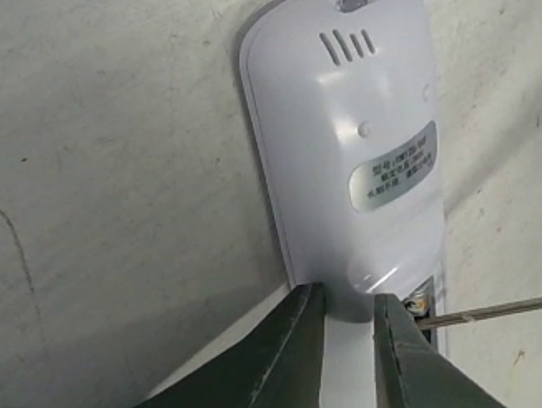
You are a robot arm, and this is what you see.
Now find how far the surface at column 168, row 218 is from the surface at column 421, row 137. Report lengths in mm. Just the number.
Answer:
55
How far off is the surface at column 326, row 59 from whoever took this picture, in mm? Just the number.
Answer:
118
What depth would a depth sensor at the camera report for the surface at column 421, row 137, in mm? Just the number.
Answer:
138
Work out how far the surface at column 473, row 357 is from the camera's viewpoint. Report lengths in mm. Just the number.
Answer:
244
